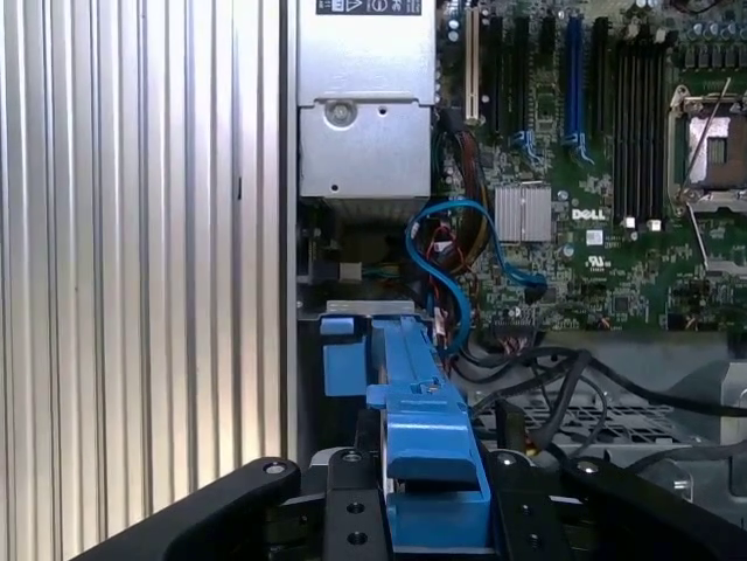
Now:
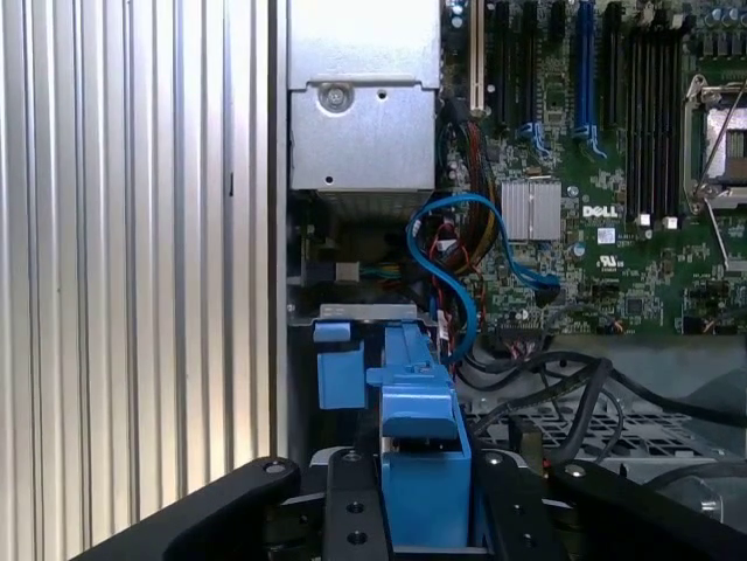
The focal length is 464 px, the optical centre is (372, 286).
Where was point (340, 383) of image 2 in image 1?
[343, 373]
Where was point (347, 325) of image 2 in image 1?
[350, 320]
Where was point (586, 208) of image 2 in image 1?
[575, 211]
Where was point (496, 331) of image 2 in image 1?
[490, 327]
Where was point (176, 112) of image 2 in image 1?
[187, 120]
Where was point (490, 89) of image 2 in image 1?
[485, 99]
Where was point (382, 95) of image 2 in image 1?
[382, 111]
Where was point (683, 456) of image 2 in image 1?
[662, 443]
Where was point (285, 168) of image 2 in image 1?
[295, 177]
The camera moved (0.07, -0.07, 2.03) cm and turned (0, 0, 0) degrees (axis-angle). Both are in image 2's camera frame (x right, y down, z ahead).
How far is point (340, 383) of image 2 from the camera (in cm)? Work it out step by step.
In image 1: (343, 373)
Lens distortion: small
With the camera's turn undone = (343, 373) rotated by (0, 0, 0) degrees = (343, 373)
Parallax in y = 373 - 383 = -10 px
Pixels from centre = 373 - 286 = 87 px
Depth = (focal length * move down - pixels from centre * move ahead) / parallax = (464 * (-0.07) - 87 * 2.03) / (-10) = (-32.48 - 176.61) / (-10) = -209.09 / (-10) = 20.9 cm
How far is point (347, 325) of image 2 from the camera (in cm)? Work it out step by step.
In image 1: (350, 320)
Lens distortion: small
With the camera's turn undone = (350, 320) rotated by (0, 0, 0) degrees = (350, 320)
Parallax in y = 320 - 325 = -5 px, too small to triangulate
Estimated depth ~ 21.0 cm
